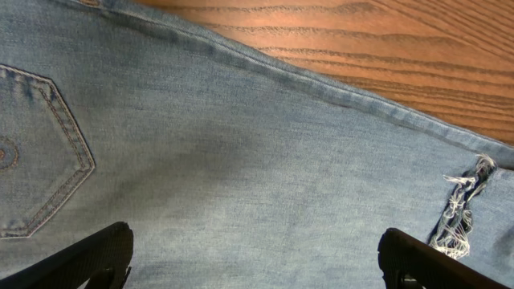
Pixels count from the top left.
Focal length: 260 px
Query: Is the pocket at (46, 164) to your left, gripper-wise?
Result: yes
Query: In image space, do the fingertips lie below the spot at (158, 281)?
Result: No.
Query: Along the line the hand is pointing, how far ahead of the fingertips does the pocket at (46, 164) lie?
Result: Estimated 85 millimetres.
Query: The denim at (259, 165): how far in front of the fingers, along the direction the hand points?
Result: 114 millimetres or so.
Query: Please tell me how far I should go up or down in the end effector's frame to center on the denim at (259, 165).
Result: Go 37 millimetres down.
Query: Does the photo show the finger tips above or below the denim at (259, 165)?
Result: In the photo, the finger tips are below the denim at (259, 165).
